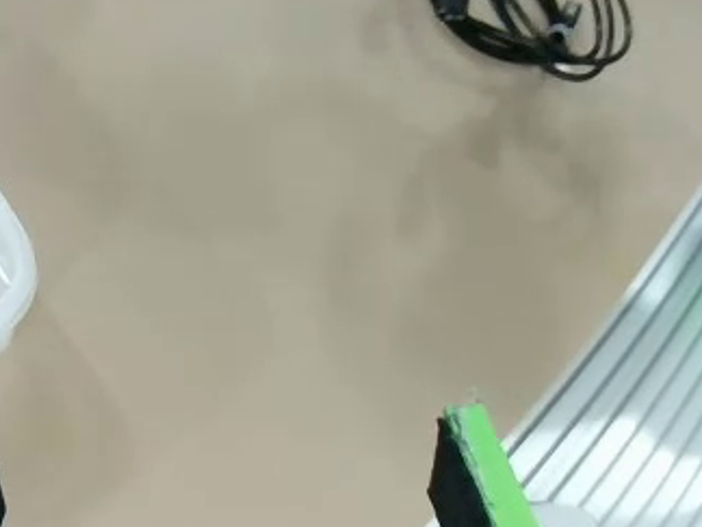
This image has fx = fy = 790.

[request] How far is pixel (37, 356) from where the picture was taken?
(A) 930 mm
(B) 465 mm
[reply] B
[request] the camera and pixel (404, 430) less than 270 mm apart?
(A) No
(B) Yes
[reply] A
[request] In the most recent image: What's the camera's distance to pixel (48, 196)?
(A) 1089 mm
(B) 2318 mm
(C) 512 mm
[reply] C
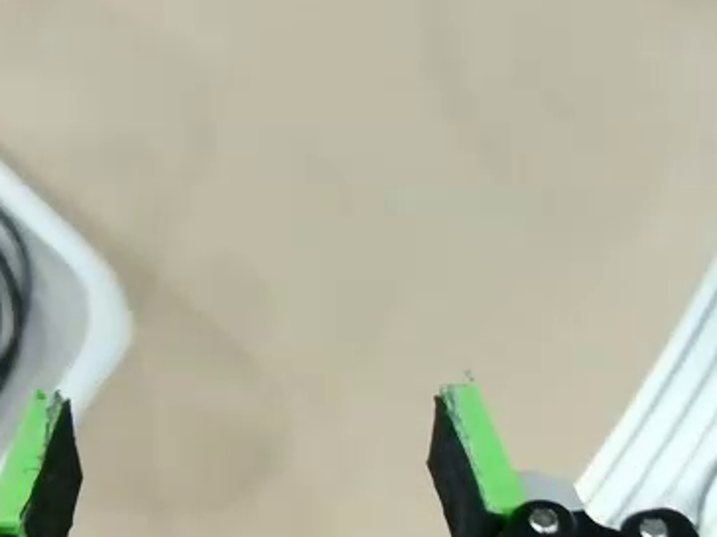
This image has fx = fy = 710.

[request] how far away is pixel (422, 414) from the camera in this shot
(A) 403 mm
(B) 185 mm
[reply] A
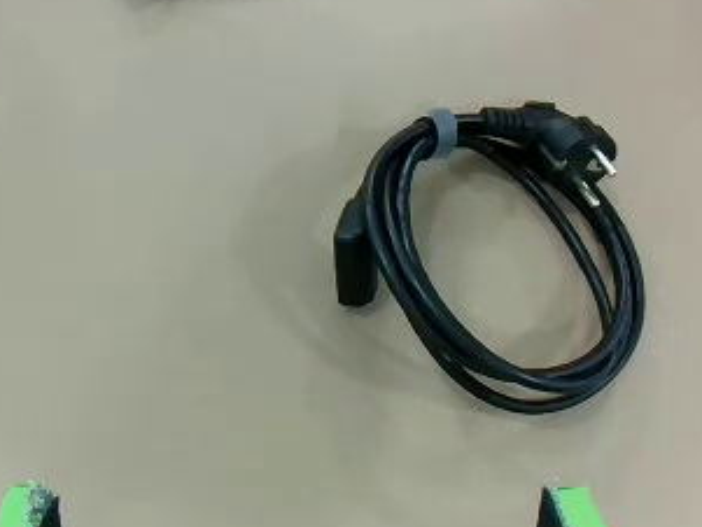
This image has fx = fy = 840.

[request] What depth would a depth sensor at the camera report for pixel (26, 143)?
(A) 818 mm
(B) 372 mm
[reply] B
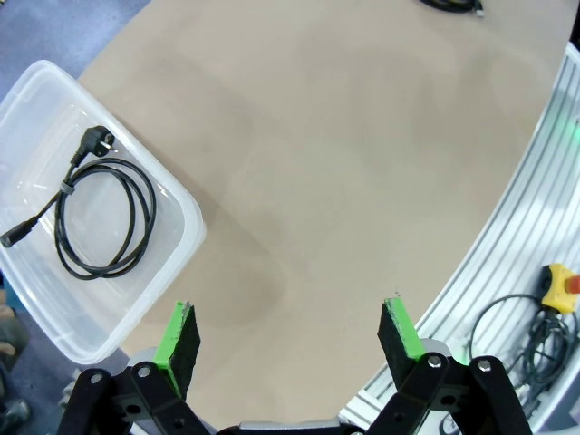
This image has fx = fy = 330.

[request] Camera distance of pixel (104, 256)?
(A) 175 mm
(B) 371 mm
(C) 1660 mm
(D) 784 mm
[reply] B
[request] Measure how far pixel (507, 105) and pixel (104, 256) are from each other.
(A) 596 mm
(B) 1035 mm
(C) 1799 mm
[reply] A
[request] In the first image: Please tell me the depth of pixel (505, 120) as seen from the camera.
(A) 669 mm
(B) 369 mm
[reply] A
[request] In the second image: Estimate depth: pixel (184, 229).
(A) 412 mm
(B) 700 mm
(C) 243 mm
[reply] A
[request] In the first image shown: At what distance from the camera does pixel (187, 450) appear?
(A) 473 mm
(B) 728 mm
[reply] A
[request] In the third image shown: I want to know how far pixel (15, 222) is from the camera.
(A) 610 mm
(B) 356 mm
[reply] B
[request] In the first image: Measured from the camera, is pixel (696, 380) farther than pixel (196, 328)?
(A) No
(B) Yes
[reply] B
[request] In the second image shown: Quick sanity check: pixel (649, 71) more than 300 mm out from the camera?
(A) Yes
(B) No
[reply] A
